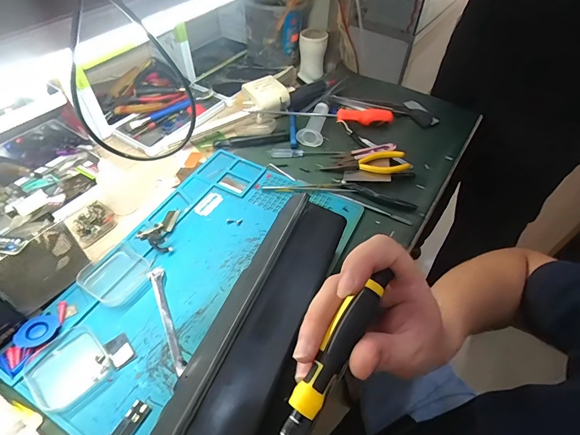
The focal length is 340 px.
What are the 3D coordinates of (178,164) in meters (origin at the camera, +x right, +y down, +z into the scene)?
(-0.174, -0.083, 0.539)

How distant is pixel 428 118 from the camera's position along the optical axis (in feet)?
2.03

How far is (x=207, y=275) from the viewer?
408mm

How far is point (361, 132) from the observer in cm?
58.2

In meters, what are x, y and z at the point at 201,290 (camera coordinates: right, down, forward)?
(-0.101, 0.084, 0.395)

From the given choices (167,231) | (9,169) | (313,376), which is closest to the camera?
(313,376)

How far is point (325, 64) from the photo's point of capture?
731 millimetres

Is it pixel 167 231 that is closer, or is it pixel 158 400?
pixel 158 400

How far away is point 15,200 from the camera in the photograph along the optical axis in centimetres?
47.8

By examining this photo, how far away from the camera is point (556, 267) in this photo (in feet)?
1.17

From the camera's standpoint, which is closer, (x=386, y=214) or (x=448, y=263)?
(x=386, y=214)

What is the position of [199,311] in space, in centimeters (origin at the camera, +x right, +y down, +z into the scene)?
(-10.0, 10.3, 37.8)

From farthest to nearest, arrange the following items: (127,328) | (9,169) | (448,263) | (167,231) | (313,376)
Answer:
(448,263), (9,169), (167,231), (127,328), (313,376)

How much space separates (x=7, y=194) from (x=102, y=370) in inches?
11.41

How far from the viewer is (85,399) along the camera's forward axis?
319 mm

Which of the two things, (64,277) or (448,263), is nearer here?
(64,277)

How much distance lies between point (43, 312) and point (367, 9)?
4.609ft

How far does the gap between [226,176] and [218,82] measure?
0.878 feet

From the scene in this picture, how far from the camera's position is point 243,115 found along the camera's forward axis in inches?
21.84

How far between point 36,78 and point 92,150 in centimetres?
11.7

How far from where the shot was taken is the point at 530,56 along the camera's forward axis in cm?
81.3

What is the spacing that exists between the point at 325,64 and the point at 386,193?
0.39 m

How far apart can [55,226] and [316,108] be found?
0.44 metres
